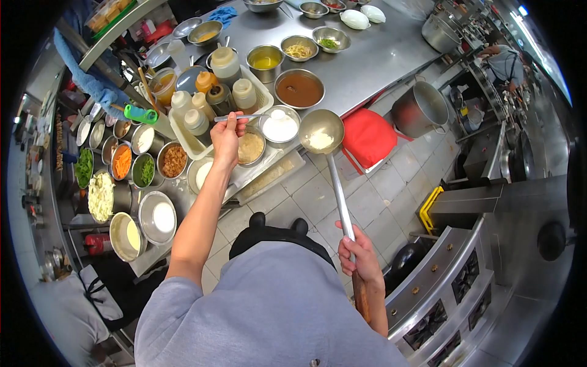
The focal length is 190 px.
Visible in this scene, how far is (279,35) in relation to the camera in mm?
673

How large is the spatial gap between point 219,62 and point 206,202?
0.348 metres

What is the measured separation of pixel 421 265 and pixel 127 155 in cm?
162.3

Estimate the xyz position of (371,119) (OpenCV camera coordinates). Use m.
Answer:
(0.496, -0.432, 1.114)

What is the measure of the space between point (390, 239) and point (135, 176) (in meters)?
1.812

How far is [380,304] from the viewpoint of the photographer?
0.328m

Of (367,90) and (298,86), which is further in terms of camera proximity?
(367,90)

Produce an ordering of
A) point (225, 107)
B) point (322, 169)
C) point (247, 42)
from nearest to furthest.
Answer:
point (225, 107), point (247, 42), point (322, 169)

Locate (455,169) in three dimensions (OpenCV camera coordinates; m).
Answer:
(1.834, -0.177, 1.562)

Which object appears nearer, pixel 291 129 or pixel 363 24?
pixel 291 129

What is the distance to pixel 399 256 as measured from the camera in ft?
4.244

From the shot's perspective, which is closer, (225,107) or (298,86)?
(225,107)

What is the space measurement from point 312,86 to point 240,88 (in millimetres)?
260

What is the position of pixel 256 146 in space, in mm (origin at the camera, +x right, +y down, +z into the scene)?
(-118, -116, 557)

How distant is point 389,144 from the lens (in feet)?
3.499

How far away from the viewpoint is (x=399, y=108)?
3.509 ft

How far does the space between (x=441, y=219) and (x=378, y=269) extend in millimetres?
1363

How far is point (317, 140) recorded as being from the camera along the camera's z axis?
1.678 feet

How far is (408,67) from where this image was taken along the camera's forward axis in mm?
717

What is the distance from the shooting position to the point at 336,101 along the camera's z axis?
66.4 centimetres

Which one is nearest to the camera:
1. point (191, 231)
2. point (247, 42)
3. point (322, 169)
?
point (191, 231)

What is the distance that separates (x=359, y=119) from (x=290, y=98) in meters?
0.676

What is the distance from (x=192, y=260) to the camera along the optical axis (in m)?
0.317
